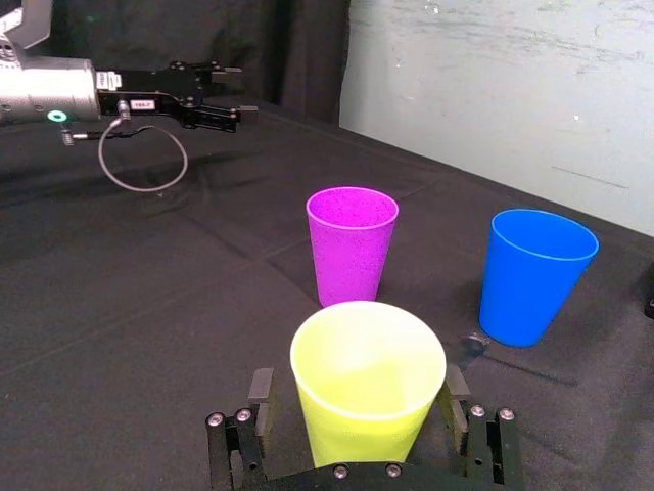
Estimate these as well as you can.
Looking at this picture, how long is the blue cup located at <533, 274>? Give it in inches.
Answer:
3.7 inches.
